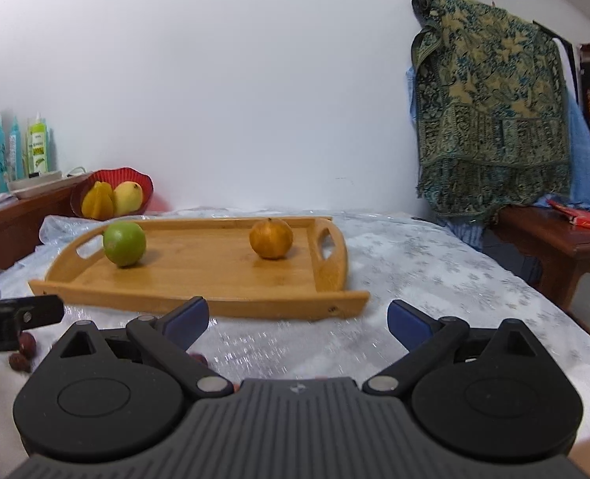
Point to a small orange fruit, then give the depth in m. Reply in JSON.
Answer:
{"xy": [271, 238], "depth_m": 0.345}

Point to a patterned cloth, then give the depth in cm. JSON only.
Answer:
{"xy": [491, 105], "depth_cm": 60.8}

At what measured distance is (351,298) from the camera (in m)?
0.245

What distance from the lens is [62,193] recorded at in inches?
21.37

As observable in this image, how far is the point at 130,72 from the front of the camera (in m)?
0.646

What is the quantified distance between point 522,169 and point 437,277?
0.597 meters

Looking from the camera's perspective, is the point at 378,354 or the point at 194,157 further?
the point at 194,157

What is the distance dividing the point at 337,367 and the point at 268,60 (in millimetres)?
736

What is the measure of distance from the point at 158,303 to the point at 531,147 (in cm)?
94.7

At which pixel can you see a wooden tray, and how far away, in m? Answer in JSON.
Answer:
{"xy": [208, 281], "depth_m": 0.310}

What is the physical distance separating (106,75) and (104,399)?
3.121 feet

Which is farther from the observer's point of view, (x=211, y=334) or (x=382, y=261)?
(x=382, y=261)

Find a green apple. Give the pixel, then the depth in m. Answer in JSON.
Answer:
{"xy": [125, 242], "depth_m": 0.318}

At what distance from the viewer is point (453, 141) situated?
59.5 cm

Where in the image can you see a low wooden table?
(557, 246)

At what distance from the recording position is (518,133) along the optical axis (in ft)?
1.962

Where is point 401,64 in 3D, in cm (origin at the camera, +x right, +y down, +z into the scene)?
(29.7, -48.6, 67.0)

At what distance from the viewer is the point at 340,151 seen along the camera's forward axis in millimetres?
751

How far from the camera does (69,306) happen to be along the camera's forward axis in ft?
0.806

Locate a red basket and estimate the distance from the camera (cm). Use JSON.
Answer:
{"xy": [112, 194], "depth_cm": 55.5}

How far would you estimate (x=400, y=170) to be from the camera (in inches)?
30.28

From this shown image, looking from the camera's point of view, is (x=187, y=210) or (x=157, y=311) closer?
(x=157, y=311)

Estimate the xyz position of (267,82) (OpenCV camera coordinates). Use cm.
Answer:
(-7.3, -40.8, 68.4)
